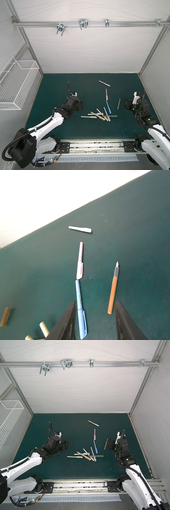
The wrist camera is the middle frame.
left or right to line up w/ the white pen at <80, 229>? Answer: left
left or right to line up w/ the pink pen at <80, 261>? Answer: left
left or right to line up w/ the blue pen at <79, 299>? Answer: left
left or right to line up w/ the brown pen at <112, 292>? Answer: right
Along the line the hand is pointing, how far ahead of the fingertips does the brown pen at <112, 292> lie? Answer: approximately 11.5 centimeters
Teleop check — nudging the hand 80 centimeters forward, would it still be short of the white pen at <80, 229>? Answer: no
